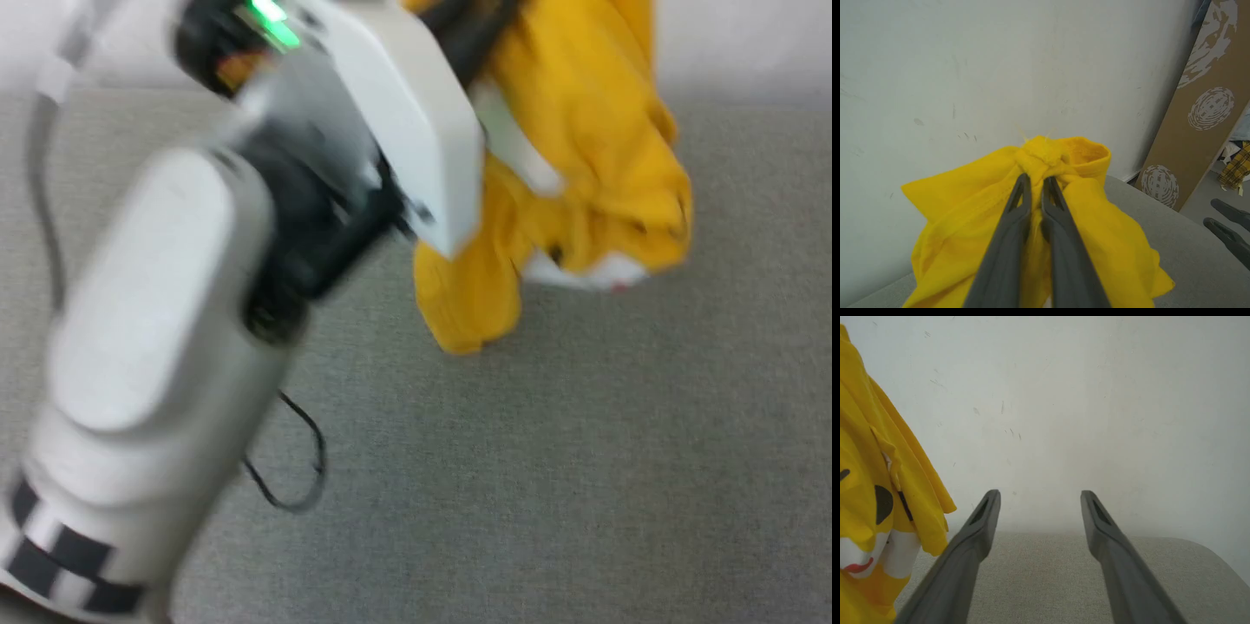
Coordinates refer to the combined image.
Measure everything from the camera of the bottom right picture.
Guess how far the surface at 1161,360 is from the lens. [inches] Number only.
15.2
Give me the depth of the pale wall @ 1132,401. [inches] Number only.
16.5
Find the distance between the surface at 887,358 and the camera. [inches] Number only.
17.5
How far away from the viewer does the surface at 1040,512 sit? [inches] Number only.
21.5
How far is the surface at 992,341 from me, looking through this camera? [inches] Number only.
16.1
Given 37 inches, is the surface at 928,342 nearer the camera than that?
Yes
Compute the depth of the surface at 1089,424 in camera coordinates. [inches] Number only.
17.6
